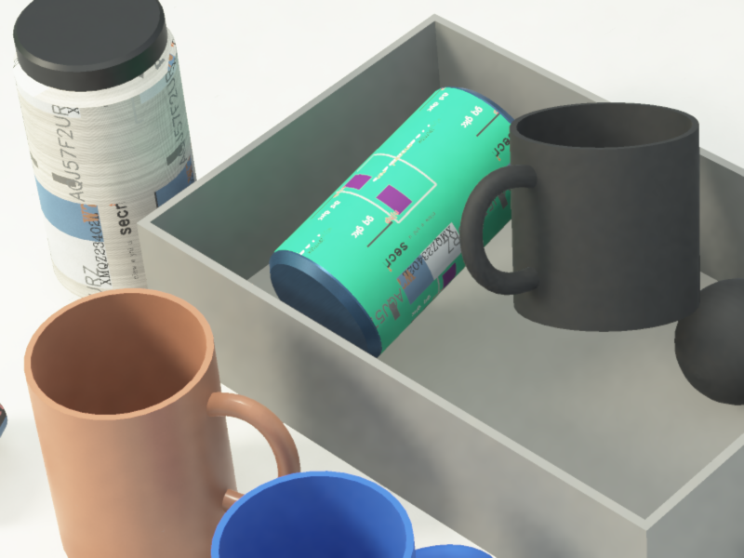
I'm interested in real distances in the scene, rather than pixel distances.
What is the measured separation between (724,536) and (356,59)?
0.413m

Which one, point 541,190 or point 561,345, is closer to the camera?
point 541,190

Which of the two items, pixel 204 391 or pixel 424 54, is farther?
pixel 424 54

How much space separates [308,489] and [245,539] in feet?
0.108

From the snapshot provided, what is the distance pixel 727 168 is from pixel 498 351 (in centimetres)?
13.5

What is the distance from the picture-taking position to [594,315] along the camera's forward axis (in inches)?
49.19

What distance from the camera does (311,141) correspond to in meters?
1.389

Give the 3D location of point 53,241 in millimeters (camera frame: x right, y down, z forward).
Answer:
(-151, -18, 1384)

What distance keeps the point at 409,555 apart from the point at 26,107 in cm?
31.0

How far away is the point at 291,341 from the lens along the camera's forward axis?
4.207 ft

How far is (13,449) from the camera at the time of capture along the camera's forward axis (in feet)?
4.362

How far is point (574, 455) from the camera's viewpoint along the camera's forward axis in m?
1.295

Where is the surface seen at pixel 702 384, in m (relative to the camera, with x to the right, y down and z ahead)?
(0.146, 0.047, 1.287)

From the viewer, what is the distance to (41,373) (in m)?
1.240

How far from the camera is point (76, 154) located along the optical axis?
1.328 meters

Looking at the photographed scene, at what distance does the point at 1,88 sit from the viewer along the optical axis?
1.532 meters

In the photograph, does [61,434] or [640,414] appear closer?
[61,434]
